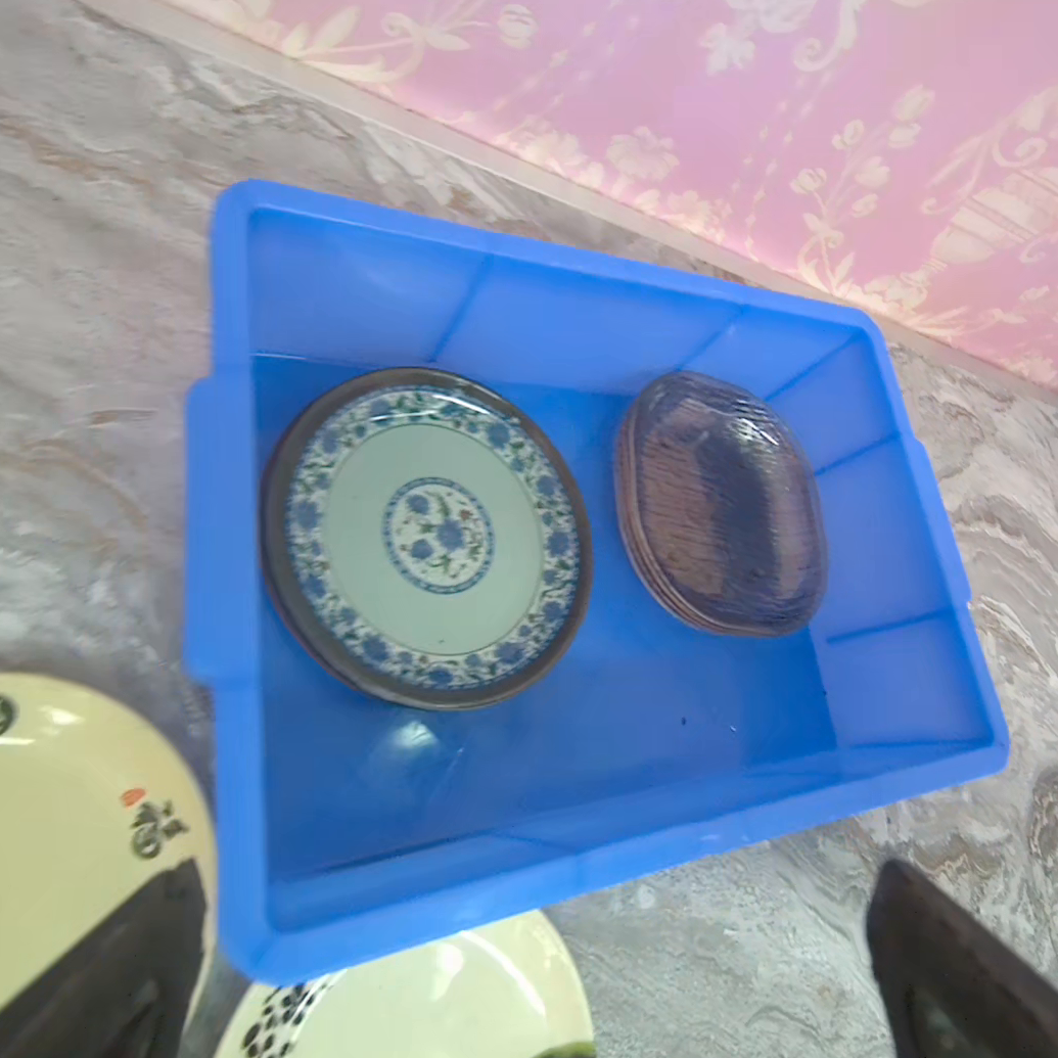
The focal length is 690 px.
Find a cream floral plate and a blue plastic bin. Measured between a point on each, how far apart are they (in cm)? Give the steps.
Cream floral plate: at (444, 1037), depth ~ 27.8 cm
Blue plastic bin: at (403, 823), depth ~ 29.2 cm
Difference in the image plane ~ 7.7 cm
Depth difference = 29.2 - 27.8 = 1.4 cm
Distance = sqrt(difference in the image plane**2 + depth difference**2) = sqrt(7.7**2 + 1.4**2) = 7.8 cm
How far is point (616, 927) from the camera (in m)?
0.33
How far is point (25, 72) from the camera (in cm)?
32.7
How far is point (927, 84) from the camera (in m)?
0.43
